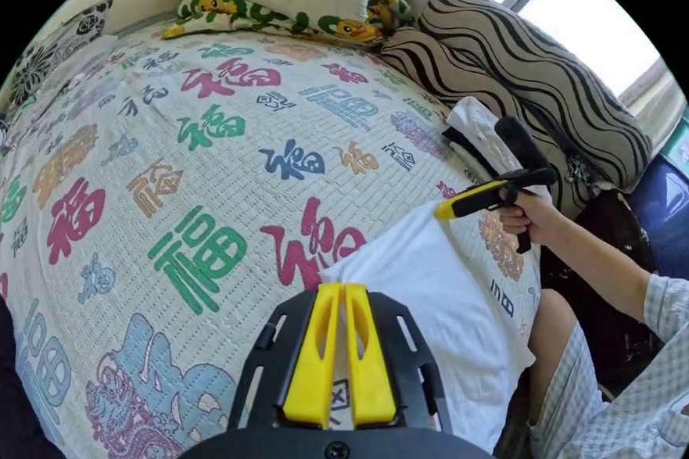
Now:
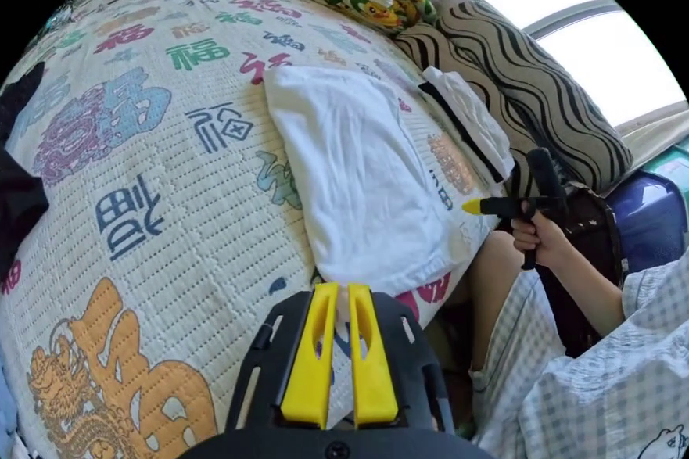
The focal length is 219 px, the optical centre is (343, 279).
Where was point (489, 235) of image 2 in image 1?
[540, 302]
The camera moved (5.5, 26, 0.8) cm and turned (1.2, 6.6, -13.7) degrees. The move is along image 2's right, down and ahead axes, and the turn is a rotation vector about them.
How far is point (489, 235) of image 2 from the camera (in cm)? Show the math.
Match in image 1: (540, 302)
Lens distortion: too large to triangulate
Estimated depth ≈ 42.3 cm
